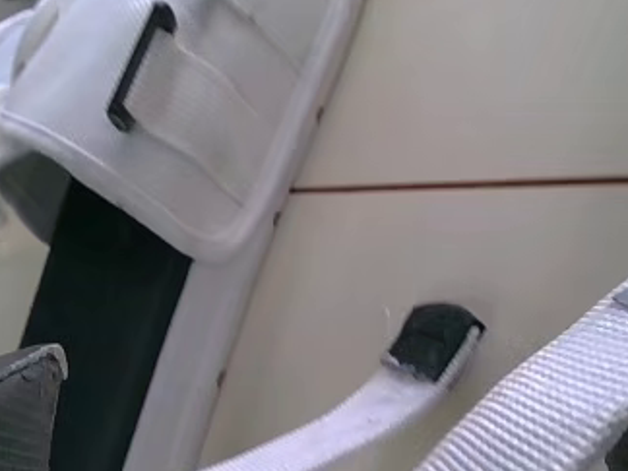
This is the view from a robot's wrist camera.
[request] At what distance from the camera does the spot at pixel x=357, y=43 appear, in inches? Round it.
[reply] Close to 9in.
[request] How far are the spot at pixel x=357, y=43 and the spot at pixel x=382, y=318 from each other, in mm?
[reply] My estimate is 92mm.
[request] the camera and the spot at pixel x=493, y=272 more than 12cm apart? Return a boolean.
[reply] true
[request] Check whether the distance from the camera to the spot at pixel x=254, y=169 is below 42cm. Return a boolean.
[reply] true
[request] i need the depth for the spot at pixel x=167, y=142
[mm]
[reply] 210mm.
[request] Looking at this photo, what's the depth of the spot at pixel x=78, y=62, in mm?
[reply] Somewhere near 219mm.
